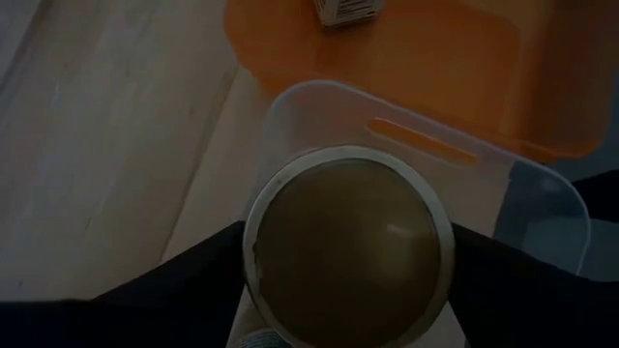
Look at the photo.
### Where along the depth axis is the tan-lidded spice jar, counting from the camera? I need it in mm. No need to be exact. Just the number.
87

